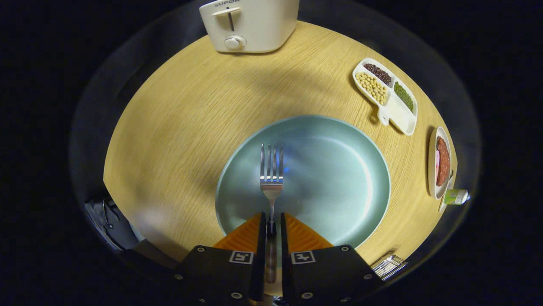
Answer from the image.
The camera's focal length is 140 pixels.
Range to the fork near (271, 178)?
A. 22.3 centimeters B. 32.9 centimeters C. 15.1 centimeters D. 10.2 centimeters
C
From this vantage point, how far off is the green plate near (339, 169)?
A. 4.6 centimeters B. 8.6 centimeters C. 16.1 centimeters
C
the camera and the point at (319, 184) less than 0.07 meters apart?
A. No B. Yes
A
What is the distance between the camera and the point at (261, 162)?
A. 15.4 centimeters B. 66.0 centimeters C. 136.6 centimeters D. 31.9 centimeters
A
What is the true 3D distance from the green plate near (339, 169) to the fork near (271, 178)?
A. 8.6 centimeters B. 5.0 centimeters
A
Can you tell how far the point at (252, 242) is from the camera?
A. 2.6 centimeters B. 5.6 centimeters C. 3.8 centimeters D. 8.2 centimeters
D
